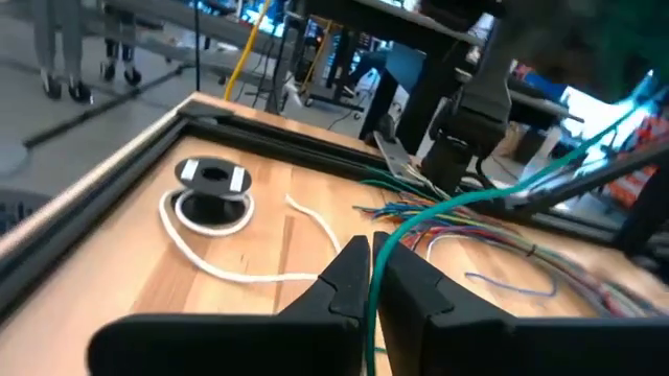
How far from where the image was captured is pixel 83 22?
1.908 meters

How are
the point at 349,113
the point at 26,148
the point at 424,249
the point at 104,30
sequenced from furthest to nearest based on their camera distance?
the point at 349,113 > the point at 104,30 > the point at 26,148 > the point at 424,249

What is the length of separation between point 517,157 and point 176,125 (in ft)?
14.093

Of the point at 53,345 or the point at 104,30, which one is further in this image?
the point at 104,30

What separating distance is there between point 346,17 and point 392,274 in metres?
0.782

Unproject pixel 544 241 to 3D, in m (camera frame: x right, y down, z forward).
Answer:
(0.311, 0.076, 0.506)

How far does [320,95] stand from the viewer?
3.494 meters

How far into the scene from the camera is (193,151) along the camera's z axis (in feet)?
1.299

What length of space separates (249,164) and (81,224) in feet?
0.678

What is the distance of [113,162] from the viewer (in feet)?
0.989

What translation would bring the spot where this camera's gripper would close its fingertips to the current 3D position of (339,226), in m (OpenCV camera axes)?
(-0.008, 0.018, 0.254)

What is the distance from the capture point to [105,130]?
71.72 inches

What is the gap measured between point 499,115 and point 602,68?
11.15 inches

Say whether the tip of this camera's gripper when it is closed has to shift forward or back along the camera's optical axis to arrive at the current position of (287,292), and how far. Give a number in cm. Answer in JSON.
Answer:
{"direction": "forward", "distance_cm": 15.1}

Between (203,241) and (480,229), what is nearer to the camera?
(203,241)

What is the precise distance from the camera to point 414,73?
2.875ft

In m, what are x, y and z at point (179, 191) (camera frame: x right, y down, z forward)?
(-0.147, 0.000, 0.314)

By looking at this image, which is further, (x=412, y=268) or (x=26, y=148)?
(x=26, y=148)

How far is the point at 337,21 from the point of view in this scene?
0.757 metres

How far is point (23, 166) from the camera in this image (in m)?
1.369

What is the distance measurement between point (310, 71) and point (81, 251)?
348.5 centimetres

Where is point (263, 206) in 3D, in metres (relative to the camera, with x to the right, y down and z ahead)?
(-0.075, 0.016, 0.349)

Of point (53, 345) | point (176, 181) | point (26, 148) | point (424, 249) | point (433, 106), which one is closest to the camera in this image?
point (53, 345)

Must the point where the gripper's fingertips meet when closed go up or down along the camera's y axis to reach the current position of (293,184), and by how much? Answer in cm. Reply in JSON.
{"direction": "up", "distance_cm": 2.7}

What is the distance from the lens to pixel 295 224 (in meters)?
0.341

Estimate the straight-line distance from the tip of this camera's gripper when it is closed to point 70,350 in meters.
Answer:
0.178

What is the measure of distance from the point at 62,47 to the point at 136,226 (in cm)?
226.5
